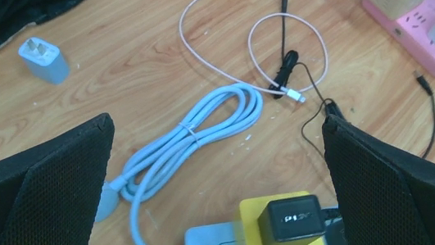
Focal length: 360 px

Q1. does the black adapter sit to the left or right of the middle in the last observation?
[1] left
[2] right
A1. 2

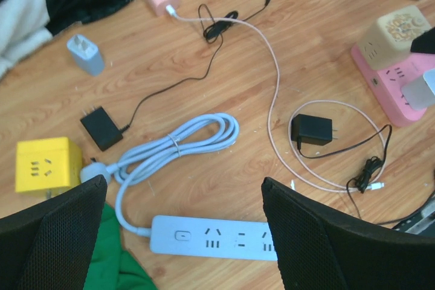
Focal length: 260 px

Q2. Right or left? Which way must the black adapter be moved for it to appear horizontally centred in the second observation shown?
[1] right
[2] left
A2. 1

